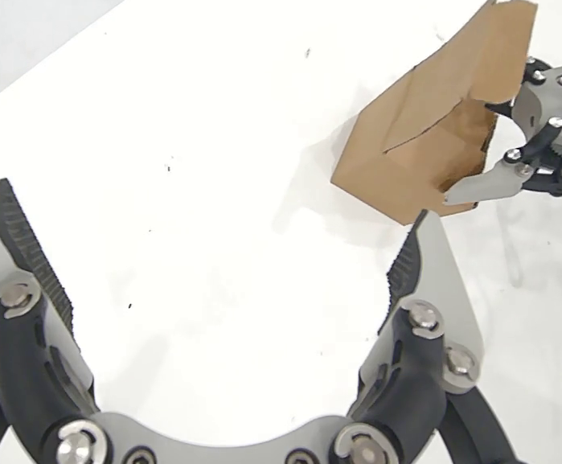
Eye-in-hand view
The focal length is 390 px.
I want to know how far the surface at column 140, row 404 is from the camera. It's about 27.1 centimeters away.
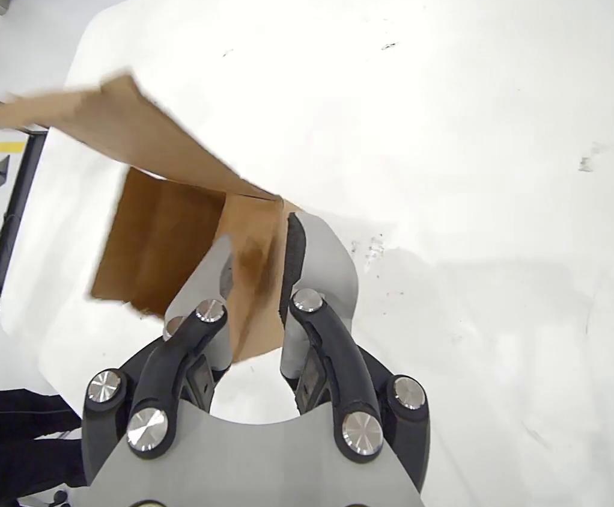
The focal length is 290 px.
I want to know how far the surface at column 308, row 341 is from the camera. It's about 8.4 centimeters away.
